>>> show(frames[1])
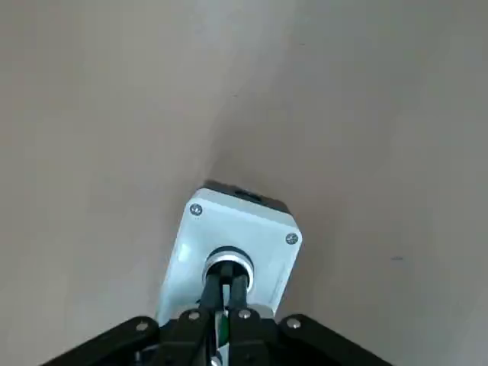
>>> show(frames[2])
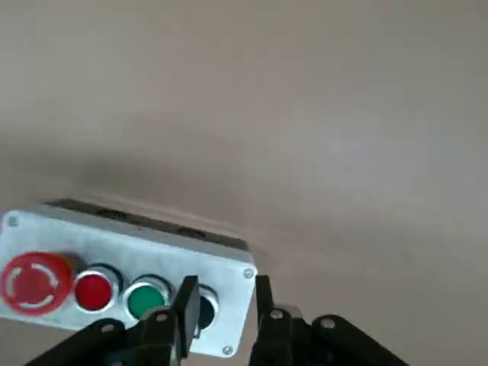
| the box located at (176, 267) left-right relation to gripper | Left. |
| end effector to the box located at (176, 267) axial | 0.040 m. |
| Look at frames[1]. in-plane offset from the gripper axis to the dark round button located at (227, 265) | Left: 0.001 m, then up: 0.011 m. |
